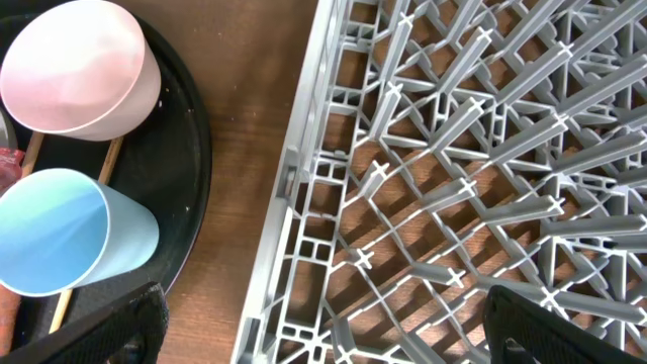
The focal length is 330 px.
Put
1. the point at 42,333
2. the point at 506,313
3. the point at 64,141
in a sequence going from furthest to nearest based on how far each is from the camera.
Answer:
1. the point at 64,141
2. the point at 42,333
3. the point at 506,313

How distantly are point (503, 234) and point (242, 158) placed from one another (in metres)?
0.232

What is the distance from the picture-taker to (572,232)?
0.241 m

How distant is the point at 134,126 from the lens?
27.7cm

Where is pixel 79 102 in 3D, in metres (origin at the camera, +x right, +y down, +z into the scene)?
(-0.225, -0.073, 0.304)

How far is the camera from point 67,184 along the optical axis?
21.9 cm

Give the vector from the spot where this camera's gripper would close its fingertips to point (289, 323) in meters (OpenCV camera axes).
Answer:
(-0.024, 0.075, 0.158)

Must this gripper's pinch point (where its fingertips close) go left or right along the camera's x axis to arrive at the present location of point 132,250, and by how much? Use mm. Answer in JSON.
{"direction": "left", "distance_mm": 138}

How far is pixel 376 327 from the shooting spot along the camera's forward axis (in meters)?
0.266

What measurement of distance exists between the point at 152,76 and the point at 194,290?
0.182m

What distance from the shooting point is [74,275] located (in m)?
0.227

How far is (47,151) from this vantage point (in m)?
0.300

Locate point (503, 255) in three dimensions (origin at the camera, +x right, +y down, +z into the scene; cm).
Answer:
(15.5, 6.3, 27.6)

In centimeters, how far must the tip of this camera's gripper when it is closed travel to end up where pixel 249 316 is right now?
9.8

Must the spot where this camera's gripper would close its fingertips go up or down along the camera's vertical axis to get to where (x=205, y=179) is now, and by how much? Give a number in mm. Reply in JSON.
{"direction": "up", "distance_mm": 36}

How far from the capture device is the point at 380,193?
28.9 cm

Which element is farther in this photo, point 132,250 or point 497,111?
point 497,111

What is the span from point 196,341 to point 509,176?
295mm

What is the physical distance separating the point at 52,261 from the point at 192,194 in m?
0.106

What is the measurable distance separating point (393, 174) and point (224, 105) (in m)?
0.169

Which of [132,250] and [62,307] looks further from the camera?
[62,307]

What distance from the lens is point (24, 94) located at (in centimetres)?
26.9

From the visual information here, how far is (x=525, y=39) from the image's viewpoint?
28.3cm

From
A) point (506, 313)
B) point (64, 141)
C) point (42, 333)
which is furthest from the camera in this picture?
point (64, 141)

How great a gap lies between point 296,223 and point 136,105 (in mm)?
159

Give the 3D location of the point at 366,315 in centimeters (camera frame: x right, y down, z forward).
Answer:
(3.8, 11.0, 26.8)
